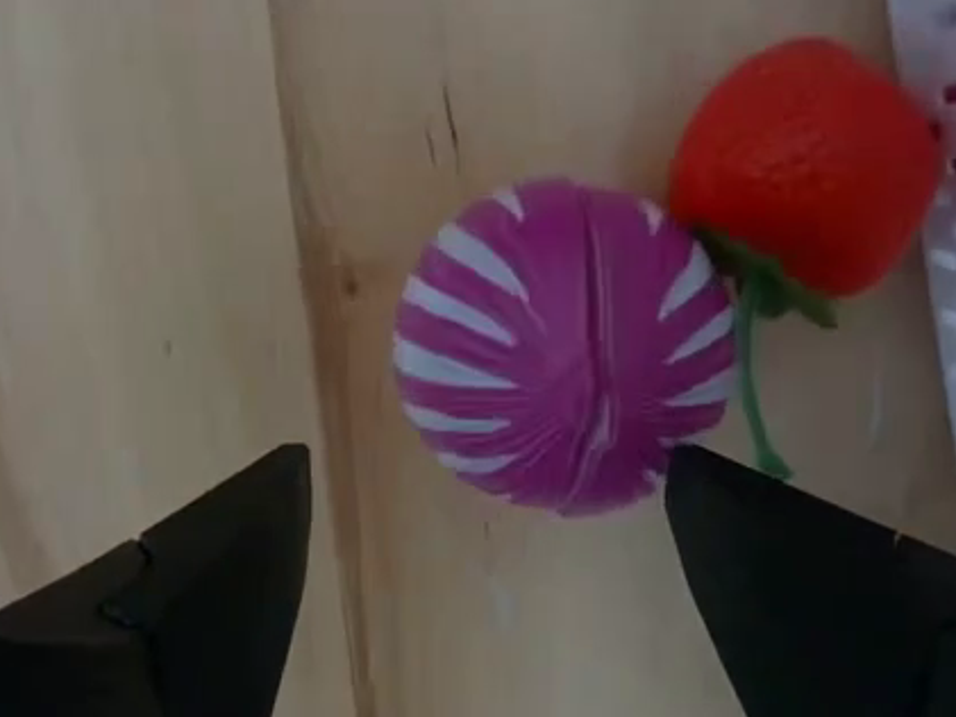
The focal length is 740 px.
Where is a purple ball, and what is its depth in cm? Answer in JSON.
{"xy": [564, 348], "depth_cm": 10.7}
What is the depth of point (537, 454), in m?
0.111
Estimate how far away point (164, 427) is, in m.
0.157
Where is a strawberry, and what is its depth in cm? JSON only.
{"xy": [807, 164], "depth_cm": 10.8}
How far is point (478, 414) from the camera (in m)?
0.111
